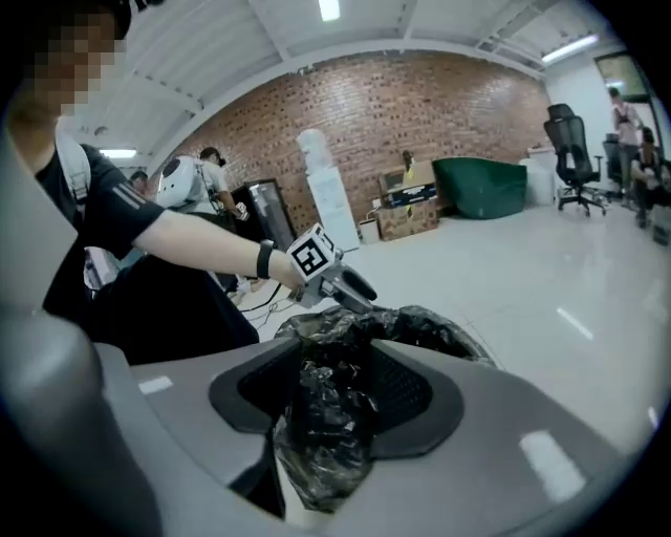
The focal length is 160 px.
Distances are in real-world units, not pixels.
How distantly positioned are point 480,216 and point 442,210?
0.531 meters

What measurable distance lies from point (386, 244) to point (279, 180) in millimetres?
1495

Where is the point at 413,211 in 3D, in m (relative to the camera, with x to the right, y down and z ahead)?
(0.776, -0.516, 1.443)

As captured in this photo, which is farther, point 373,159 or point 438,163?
point 373,159

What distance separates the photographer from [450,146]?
146.3 cm

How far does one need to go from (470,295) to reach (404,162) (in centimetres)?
172.8

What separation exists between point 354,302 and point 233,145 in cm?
253.3

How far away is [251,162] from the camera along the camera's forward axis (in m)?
1.697

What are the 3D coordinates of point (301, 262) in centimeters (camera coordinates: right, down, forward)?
(-5.9, -0.1, 26.8)

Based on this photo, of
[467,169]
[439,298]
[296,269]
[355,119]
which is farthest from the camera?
[355,119]

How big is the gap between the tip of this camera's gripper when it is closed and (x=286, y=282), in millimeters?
219

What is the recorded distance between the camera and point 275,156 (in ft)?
5.489

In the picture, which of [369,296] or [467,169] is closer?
[369,296]

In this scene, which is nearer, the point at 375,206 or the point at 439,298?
the point at 439,298

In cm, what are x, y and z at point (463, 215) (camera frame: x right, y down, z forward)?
(150.9, -56.0, 152.2)

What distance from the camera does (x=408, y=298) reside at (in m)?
0.699

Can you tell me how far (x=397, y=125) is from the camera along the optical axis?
4.760 ft

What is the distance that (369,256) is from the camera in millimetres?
1351

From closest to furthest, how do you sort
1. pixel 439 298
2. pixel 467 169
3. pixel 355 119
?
pixel 439 298
pixel 467 169
pixel 355 119

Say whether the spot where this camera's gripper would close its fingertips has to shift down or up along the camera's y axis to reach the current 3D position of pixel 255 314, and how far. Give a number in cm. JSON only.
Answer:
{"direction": "down", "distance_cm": 29.1}

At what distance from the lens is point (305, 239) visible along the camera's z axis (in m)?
0.259

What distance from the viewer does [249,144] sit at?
1601mm

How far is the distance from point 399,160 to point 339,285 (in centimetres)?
198.3

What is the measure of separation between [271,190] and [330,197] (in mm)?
764

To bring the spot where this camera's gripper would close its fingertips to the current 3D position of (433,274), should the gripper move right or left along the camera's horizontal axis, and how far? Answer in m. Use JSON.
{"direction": "right", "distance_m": 0.552}

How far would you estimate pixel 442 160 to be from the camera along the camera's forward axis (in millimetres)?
1192

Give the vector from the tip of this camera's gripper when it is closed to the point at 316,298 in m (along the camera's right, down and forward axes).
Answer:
(-0.032, 0.017, 0.200)
